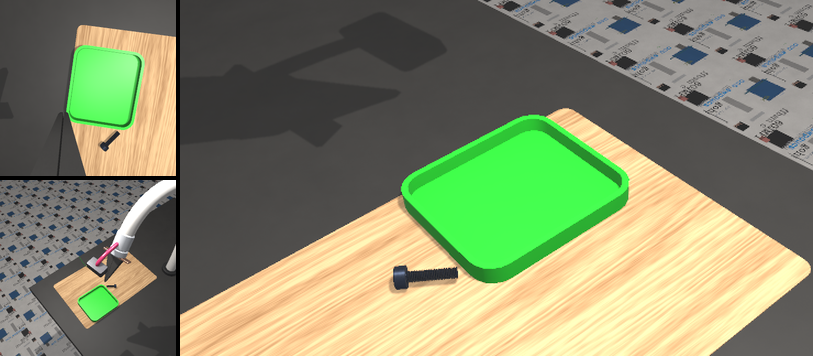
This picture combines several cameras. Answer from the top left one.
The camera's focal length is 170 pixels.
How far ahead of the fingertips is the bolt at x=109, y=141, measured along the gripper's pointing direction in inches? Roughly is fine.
Close to 6 inches.
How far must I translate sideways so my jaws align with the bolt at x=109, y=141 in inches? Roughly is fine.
For the bolt at x=109, y=141: 3 inches right.
